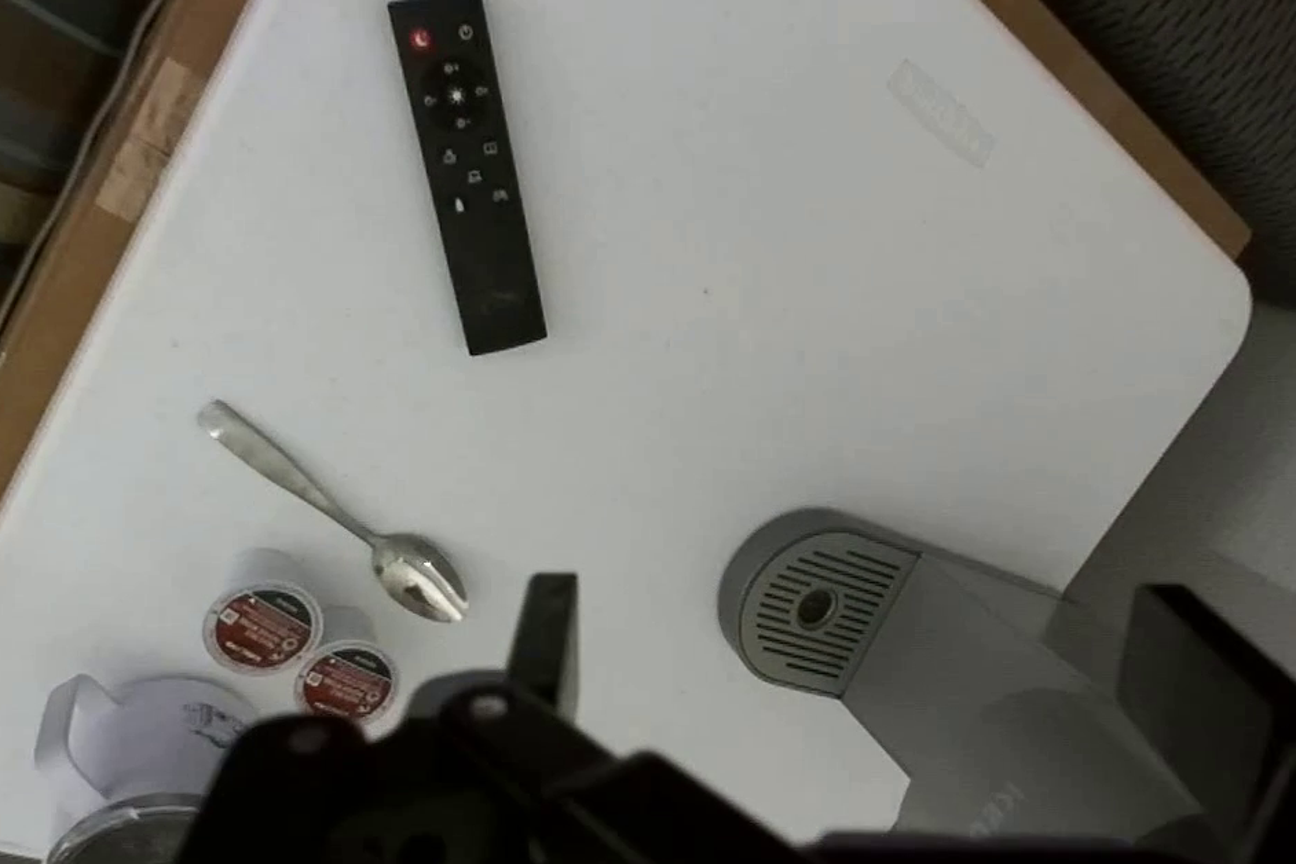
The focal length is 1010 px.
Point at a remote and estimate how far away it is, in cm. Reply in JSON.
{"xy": [478, 249], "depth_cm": 44.7}
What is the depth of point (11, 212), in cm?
43.7
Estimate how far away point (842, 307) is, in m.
0.546
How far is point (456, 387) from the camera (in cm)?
48.1
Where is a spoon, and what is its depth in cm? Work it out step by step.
Position in the image: (412, 567)
Opposite edges: (215, 402), (464, 615)
Span in the image = √((464 - 215)² + (615 - 402)²) = 328 px
Actual span ≈ 15.1 cm
Depth = focal length · actual span / span in the image = 1010 · 15.1 / 328 = 46.5 cm
